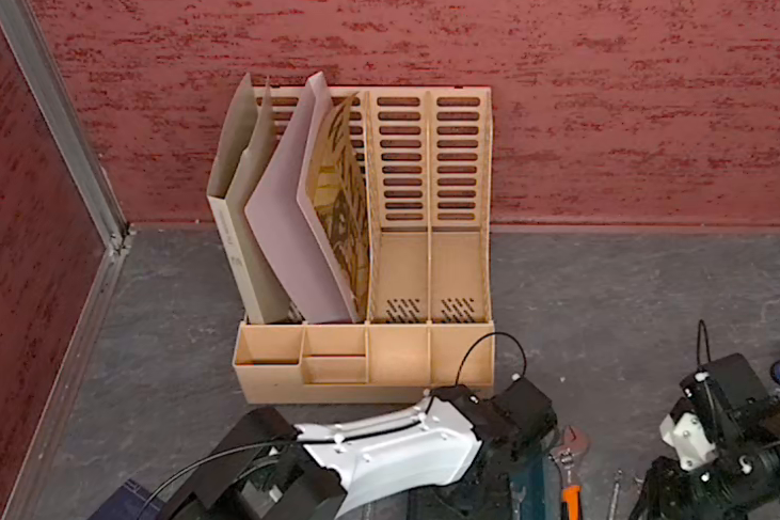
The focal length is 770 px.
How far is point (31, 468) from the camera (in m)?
1.02
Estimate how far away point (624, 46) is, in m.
1.01
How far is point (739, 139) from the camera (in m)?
1.14
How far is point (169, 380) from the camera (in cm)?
105.6
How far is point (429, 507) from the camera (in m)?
0.83
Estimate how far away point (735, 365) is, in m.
0.69
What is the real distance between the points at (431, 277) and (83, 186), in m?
0.55
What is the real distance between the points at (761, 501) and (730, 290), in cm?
53.6
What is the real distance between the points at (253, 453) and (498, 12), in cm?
67.7
